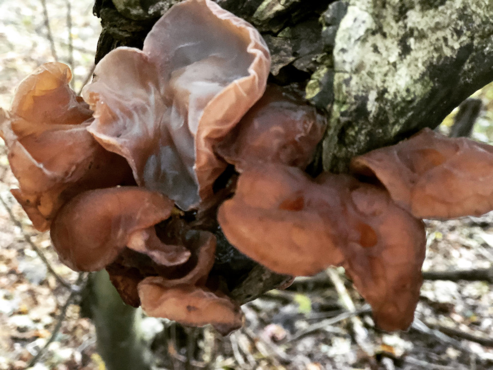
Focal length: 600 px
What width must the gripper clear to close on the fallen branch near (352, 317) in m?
Around 0.02 m.
